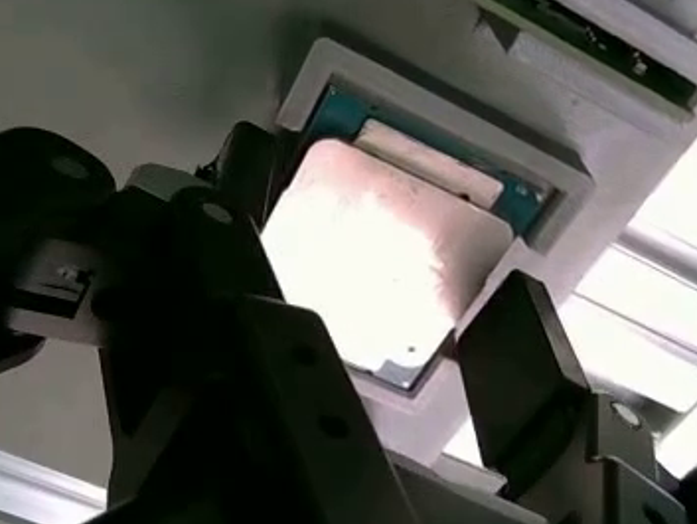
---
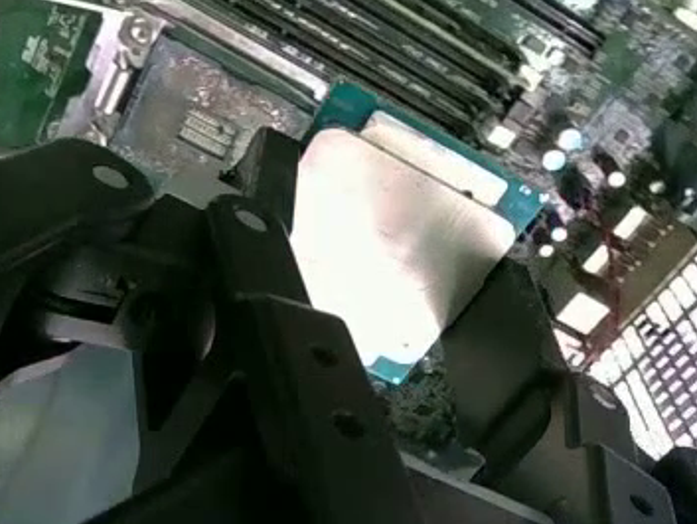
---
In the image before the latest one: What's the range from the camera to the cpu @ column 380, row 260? 0.150 m.
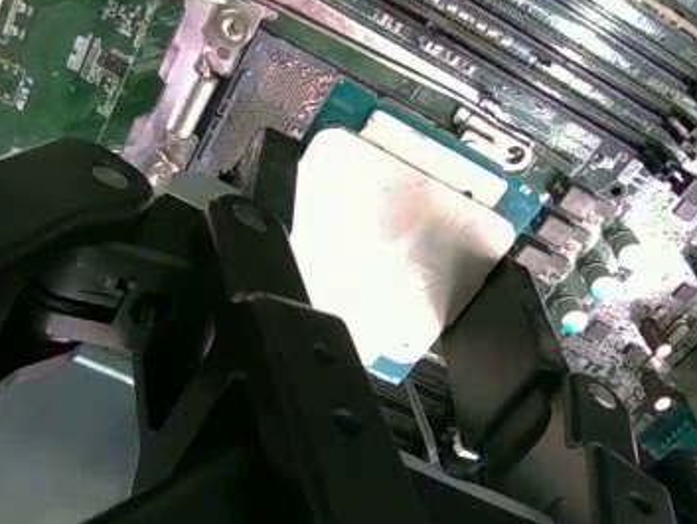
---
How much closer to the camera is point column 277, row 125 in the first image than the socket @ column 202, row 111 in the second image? 0.139 m.
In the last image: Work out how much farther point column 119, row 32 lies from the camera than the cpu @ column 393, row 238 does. 0.046 m.
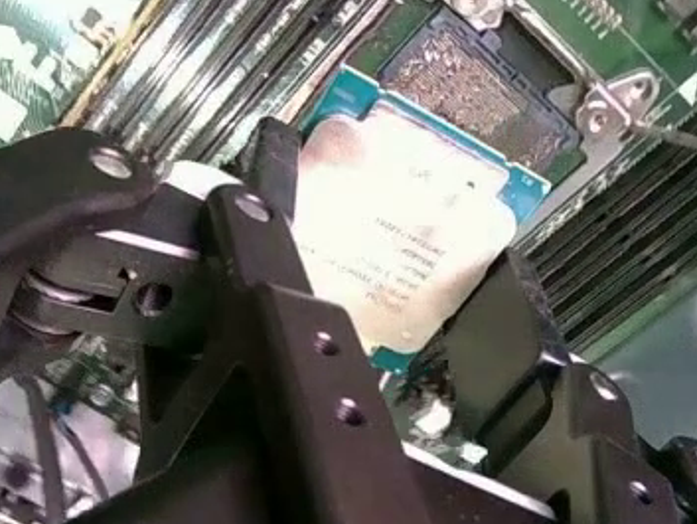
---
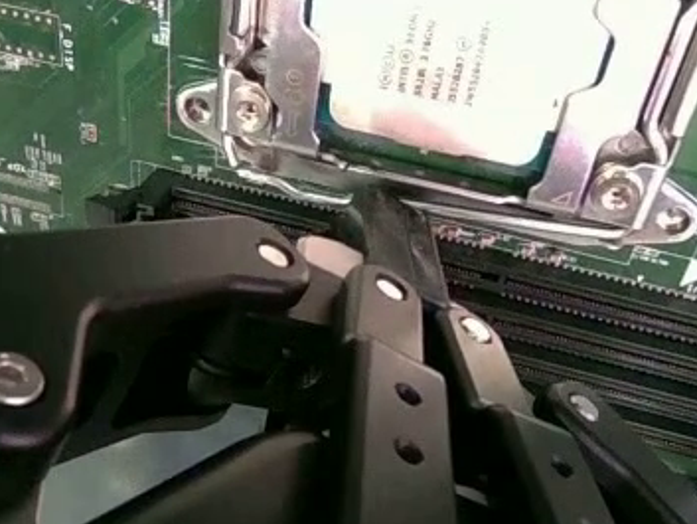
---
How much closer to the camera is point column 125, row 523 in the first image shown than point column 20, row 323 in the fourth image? 0.032 m.
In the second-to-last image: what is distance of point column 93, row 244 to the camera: 0.101 m.
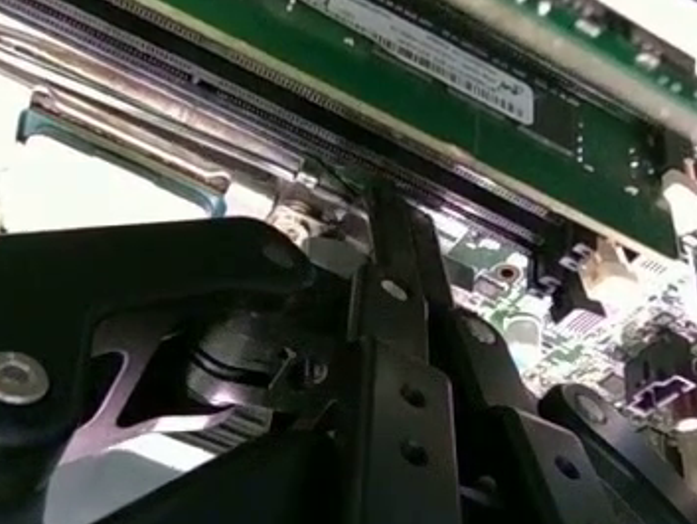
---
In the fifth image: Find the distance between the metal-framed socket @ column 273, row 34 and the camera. 0.140 m.
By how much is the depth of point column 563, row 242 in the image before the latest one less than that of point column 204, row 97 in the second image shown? 0.122 m.
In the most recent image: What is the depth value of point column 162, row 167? 0.154 m.
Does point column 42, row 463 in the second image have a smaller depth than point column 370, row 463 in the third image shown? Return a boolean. False
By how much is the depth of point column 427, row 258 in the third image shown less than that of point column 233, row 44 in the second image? 0.115 m.
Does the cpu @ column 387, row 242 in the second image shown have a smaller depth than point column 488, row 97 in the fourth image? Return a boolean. True
